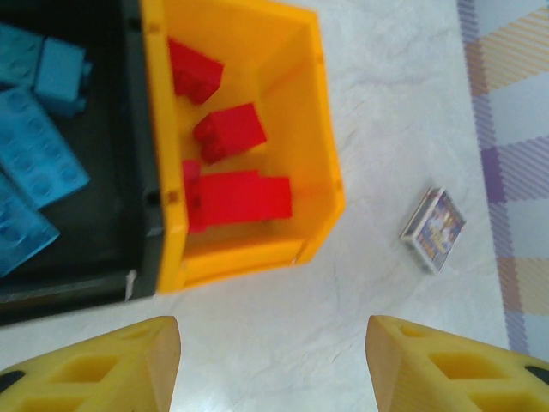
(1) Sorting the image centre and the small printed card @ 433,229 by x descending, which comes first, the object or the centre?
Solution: the object
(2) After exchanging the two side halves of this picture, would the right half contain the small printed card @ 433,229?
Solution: no
